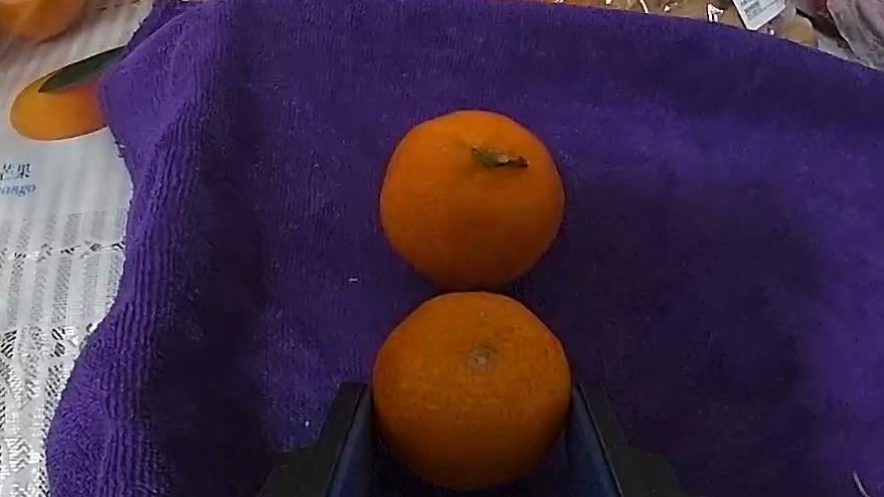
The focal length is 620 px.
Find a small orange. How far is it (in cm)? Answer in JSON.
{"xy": [472, 377], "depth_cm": 10.9}
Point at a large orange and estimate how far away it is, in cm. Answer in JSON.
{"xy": [472, 195], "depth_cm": 13.1}
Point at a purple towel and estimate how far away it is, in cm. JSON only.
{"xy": [745, 273], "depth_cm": 17.3}
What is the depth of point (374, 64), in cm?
16.7
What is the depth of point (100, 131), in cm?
16.7
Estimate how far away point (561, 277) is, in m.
0.160
